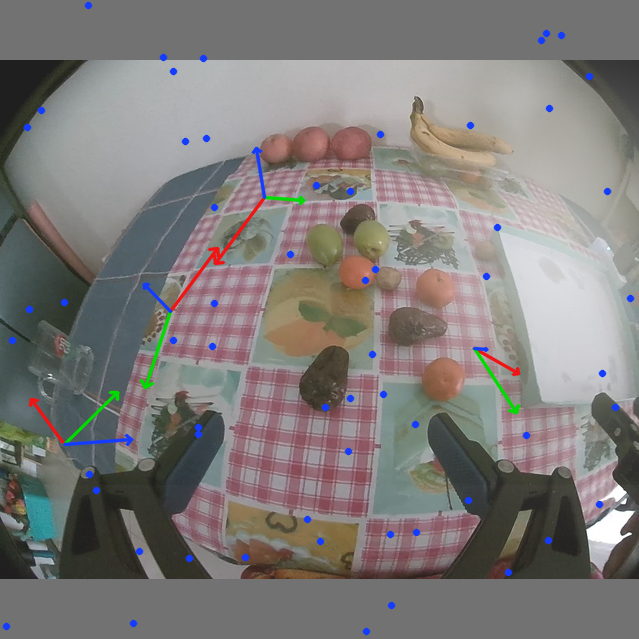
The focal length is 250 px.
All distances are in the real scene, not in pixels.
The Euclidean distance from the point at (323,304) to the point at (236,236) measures 18.3 cm.
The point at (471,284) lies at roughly 24.2 cm from the camera.
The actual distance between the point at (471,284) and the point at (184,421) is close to 34.6 cm.
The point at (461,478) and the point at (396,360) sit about 15.2 cm from each other.
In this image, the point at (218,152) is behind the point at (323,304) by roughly 20.1 cm.
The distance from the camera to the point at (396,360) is 21.7 cm.
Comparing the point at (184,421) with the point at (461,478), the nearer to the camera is the point at (461,478).
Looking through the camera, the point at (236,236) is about 31.7 cm away.
